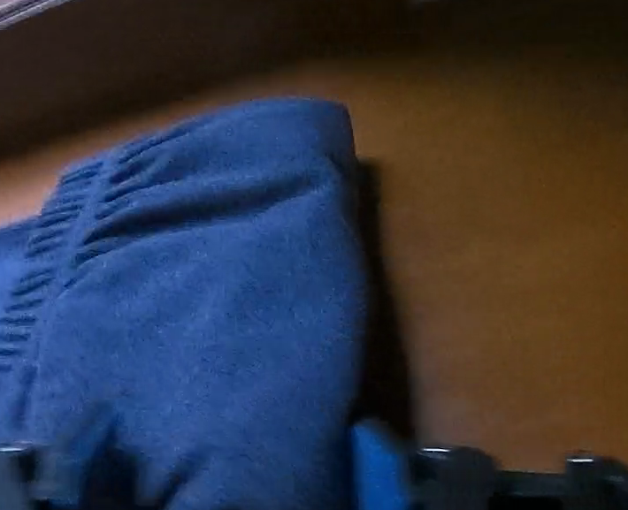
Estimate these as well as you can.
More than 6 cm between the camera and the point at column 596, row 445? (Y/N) Y.
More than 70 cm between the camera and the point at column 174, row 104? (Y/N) N.
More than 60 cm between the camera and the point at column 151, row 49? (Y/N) N.
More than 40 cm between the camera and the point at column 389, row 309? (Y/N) N.
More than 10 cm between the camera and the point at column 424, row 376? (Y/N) Y.
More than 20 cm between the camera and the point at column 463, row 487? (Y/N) N.
